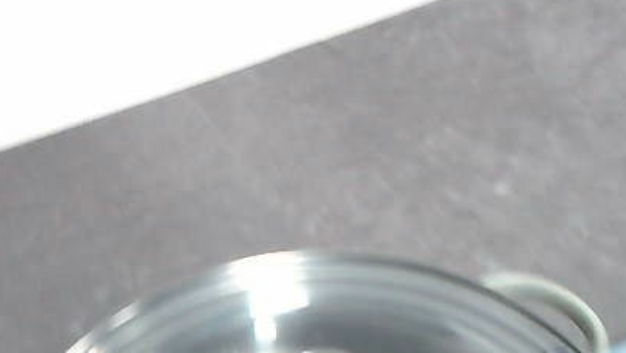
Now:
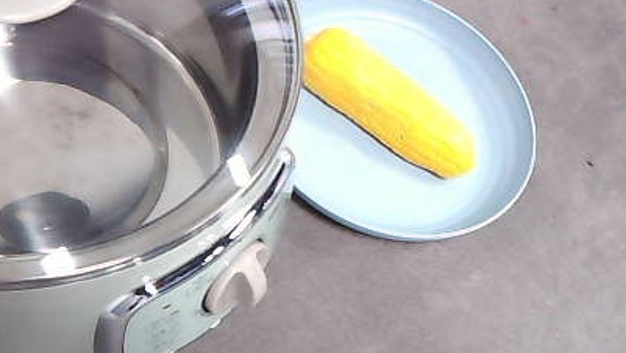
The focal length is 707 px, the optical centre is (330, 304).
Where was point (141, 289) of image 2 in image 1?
out of view
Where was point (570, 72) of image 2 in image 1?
out of view
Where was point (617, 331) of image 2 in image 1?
out of view
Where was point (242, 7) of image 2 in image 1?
out of view
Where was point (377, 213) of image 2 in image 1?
out of view
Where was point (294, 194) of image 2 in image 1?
out of view
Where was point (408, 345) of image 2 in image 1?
out of view
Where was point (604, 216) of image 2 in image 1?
out of view
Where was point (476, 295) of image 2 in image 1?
out of view
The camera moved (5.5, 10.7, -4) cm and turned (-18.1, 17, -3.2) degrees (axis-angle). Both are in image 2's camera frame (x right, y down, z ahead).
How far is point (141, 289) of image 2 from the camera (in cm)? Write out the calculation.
In image 1: out of view, so can't triangulate
Depth ≈ 27.0 cm
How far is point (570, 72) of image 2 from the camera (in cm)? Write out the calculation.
In image 1: out of view, so can't triangulate
Depth ≈ 54.7 cm
